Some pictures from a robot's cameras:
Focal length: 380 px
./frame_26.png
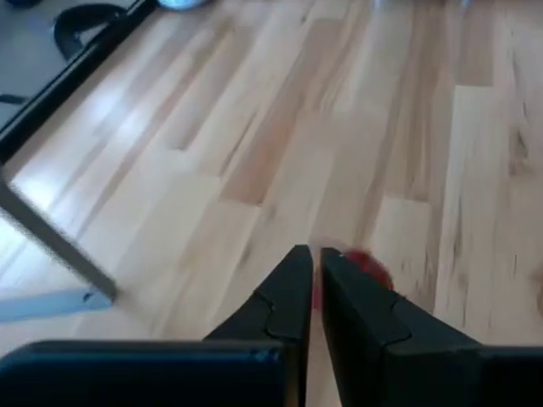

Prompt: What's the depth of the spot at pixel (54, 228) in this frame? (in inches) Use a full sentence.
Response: Relative to the camera, the spot at pixel (54, 228) sits at a depth of 8.3 inches.

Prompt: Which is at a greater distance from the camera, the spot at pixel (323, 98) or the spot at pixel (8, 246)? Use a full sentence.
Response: From the camera's viewpoint, the farther of the spot at pixel (323, 98) and the spot at pixel (8, 246) is the spot at pixel (323, 98).

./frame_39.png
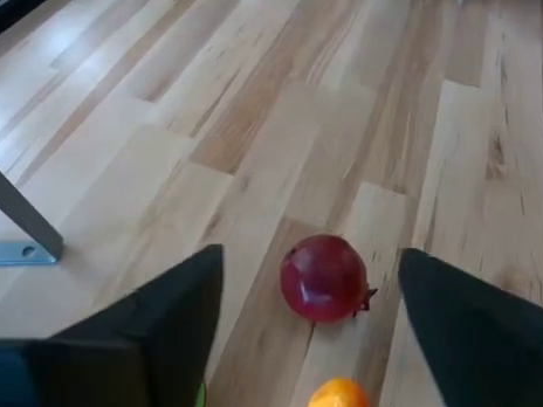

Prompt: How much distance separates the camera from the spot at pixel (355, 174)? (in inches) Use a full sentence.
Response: The z-distance from the camera to the spot at pixel (355, 174) is 11.1 inches.

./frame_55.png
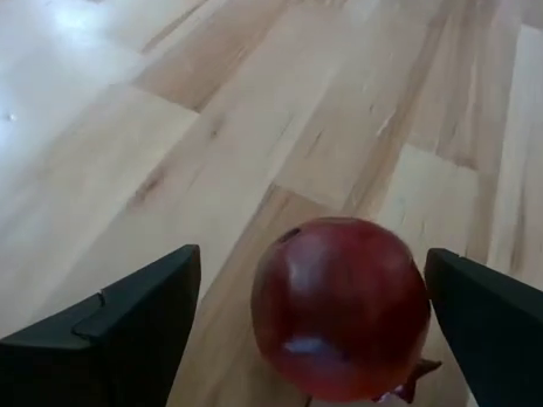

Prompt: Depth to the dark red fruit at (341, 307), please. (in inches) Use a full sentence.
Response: The camera sees the dark red fruit at (341, 307) at a depth of 3.4 inches.

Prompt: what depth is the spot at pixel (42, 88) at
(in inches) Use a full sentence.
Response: The scene depth at the spot at pixel (42, 88) is 6.7 inches.

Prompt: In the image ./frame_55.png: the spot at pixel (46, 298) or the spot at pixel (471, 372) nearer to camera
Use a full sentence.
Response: When the spot at pixel (46, 298) and the spot at pixel (471, 372) are compared by distance to the camera, the closer is the spot at pixel (471, 372).

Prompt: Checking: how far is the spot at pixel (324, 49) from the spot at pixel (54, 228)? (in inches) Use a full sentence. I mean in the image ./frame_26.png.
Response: Measured point to point, the spot at pixel (324, 49) and the spot at pixel (54, 228) are 13.1 inches apart.

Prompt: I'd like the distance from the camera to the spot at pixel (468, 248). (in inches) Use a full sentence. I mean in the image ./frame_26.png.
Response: From the lens, the spot at pixel (468, 248) is about 9.8 inches away.

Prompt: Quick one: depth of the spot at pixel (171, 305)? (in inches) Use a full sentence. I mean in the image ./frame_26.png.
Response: The scene depth at the spot at pixel (171, 305) is 10.2 inches.

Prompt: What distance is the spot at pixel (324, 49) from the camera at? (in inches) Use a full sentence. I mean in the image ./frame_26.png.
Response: From where the picture was taken, the spot at pixel (324, 49) is about 16.6 inches away.

